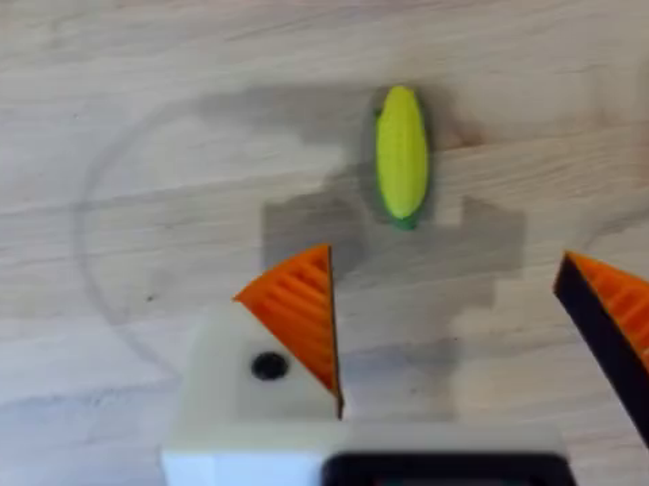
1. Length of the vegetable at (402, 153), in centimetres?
Around 9.1 centimetres
